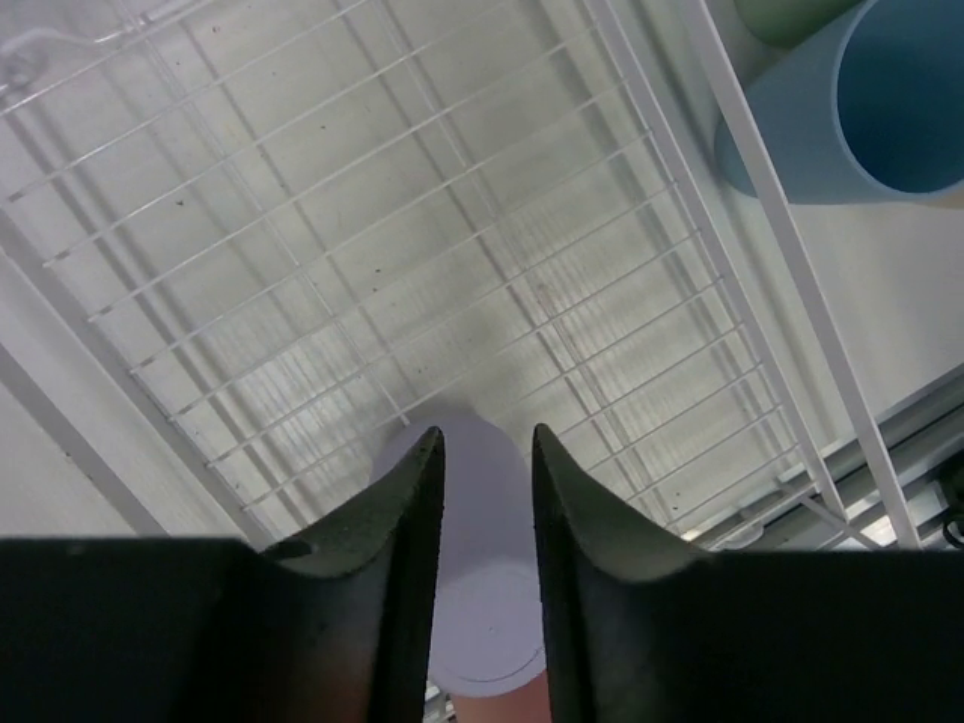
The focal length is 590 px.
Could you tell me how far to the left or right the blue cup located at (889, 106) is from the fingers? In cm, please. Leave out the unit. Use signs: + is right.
+17.8
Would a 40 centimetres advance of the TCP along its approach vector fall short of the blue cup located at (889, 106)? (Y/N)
N
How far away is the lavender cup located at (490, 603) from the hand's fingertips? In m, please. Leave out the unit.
0.063
